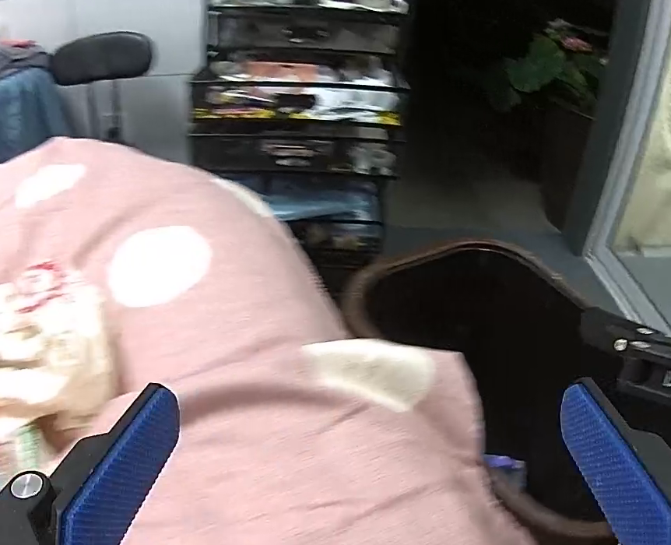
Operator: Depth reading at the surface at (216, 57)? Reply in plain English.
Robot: 2.4 ft from the camera.
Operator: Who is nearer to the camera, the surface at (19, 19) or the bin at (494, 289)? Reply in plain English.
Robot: The bin at (494, 289), by the look of it.
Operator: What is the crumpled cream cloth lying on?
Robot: The pink spotted fabric
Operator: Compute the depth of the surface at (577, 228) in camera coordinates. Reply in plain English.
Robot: I'd say 5.3 ft.
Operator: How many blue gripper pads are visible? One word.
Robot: Two
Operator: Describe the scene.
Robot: A pink fabric with pale spots fills much of the foreground, with a crumpled cream cloth lying on it at the left. Beside it is a dark, open container with a brown rim. Behind are a black rack full of assorted items, a dark doorway and a leafy plant.
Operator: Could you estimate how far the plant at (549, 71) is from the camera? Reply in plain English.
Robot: 5.7 ft, roughly.
